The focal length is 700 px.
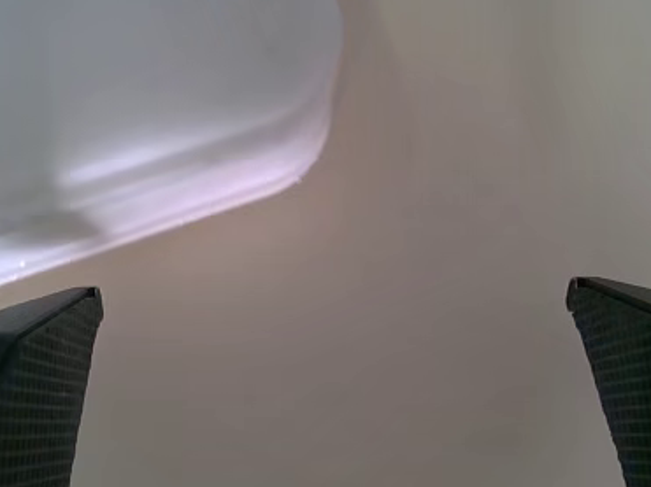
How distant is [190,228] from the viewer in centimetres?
12.3

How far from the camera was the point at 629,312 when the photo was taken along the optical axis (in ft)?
0.282

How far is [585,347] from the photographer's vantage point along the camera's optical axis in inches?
3.92

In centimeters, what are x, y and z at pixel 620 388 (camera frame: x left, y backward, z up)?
(-3.8, -9.0, -1.9)

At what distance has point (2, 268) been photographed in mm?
111

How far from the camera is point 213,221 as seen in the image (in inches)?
4.86

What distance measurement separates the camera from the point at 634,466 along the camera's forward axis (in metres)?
0.087

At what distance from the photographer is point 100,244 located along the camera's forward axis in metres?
0.117

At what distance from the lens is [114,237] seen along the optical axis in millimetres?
118

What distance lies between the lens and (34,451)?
72mm
